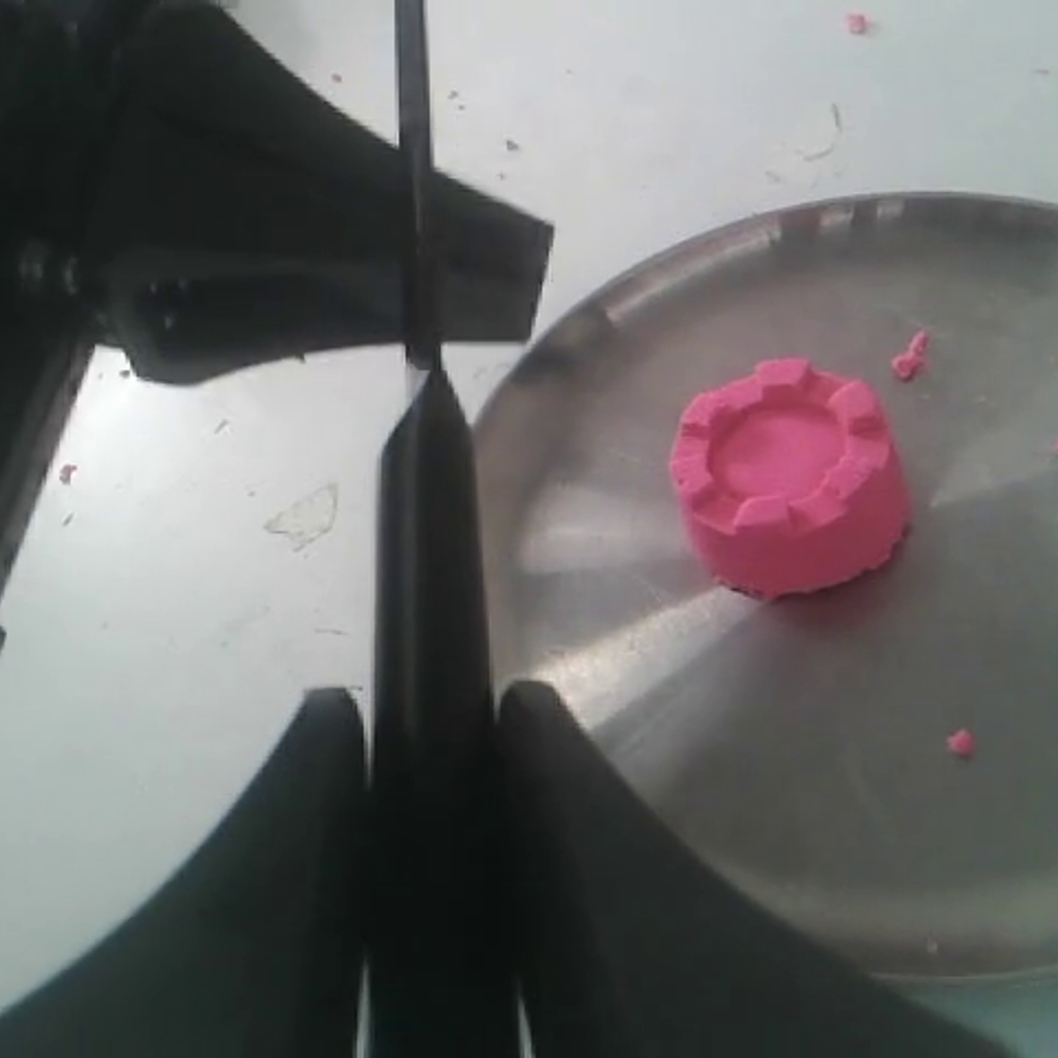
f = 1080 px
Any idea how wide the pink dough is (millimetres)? 63 millimetres
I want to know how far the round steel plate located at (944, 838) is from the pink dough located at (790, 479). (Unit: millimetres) 106 millimetres
